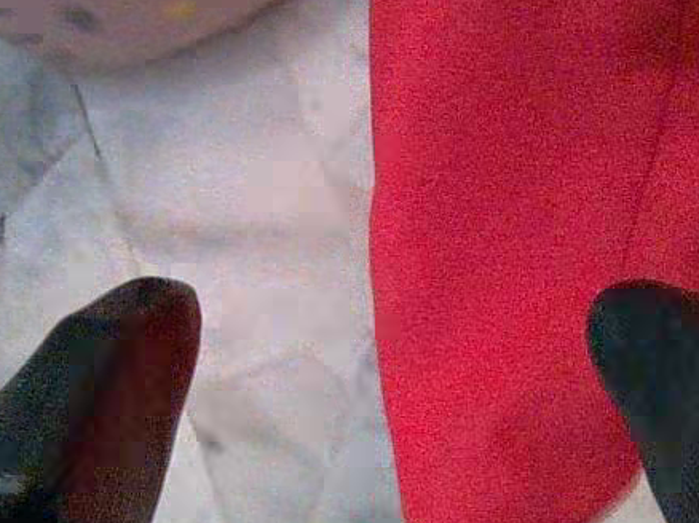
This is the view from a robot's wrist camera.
What distance is point (331, 110) from the camera at?
About 767 millimeters.
For this image, determine the depth of point (184, 239).
About 795 millimeters.
Guess how far point (292, 11) is from the lens.
About 784 millimeters.
Could you work out the distance between point (205, 404) and point (331, 110)?
About 387 millimeters.
Next: depth of point (205, 404) minus depth of point (168, 432).
About 693 millimeters.
Tell me the distance between the camera and point (13, 252).
About 836 millimeters.
